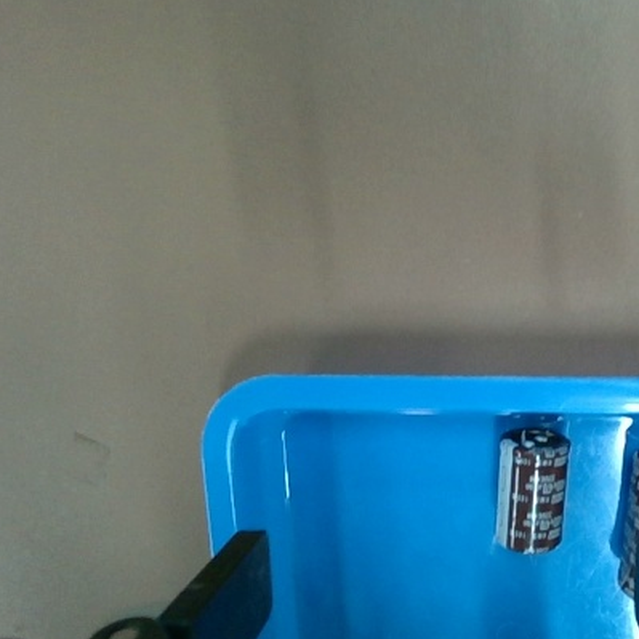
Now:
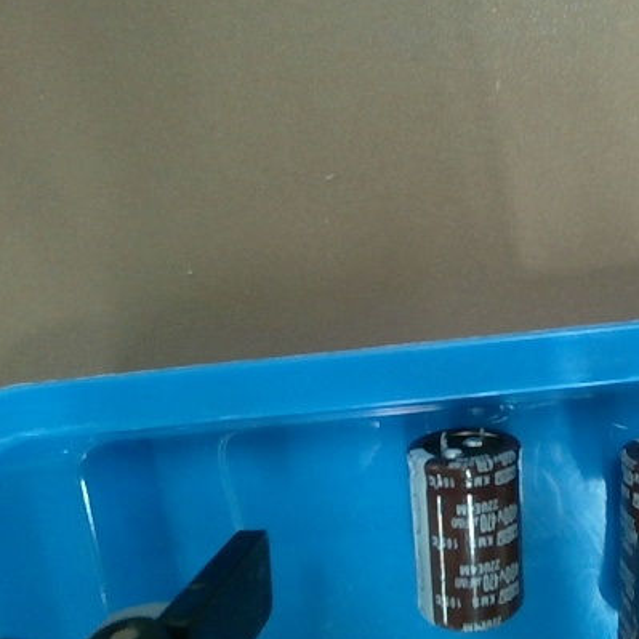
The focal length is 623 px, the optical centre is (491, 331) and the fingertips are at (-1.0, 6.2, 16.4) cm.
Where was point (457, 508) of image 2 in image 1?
[530, 478]
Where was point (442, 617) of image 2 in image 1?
[511, 543]
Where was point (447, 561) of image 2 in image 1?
[519, 509]
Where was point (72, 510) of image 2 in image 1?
[278, 452]
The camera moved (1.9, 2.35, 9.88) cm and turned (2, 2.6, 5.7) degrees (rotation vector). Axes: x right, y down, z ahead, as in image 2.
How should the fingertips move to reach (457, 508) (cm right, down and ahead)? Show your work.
In image 1: (530, 478)
Lens distortion: small
Without the rotation = (530, 478) rotated by (-2, -2.6, -5.7) degrees = (518, 498)
Parallax in x = 518 - 457 = 61 px
Pixels from centre = 518 - 491 = 27 px
Depth = (focal length × move right - pixels from centre × move ahead) / parallax = (623 × 1.9 - 27 × 9.88) / 61 = (1183.7 - 266.76) / 61 = 916.94 / 61 = 15.0 cm
Right of the camera = (x - centre x) × depth / focal length = (457 - 491) × 15.0 / 623 = -0.8 cm
Down from the camera = (y - centre y) × depth / focal length = (508 - 331) × 15.0 / 623 = 4.3 cm
Offset = (right, down, depth) - fingertips = (-0.8, 4.3, 15.0) - (-1.0, 6.2, 16.4) = (0.2, -1.9, -1.4) cm
Between the fingers? no
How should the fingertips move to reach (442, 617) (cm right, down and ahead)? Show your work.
In image 1: (511, 543)
Lens distortion: small
Without the rotation = (511, 543) rotated by (-2, -2.6, -5.7) degrees = (505, 566)
Parallax in x = 505 - 442 = 63 px
Pixels from centre = 505 - 491 = 14 px
Depth = (focal length × move right - pixels from centre × move ahead) / parallax = (623 × 1.9 - 14 × 9.88) / 63 = (1183.7 - 138.32) / 63 = 1045.38 / 63 = 16.6 cm
Right of the camera = (x - centre x) × depth / focal length = (442 - 491) × 16.6 / 623 = -1.3 cm
Down from the camera = (y - centre y) × depth / focal length = (617 - 331) × 16.6 / 623 = 7.6 cm
Offset = (right, down, depth) - fingertips = (-1.3, 7.6, 16.6) - (-1.0, 6.2, 16.4) = (-0.3, 1.4, 0.2) cm
Between the fingers? maybe
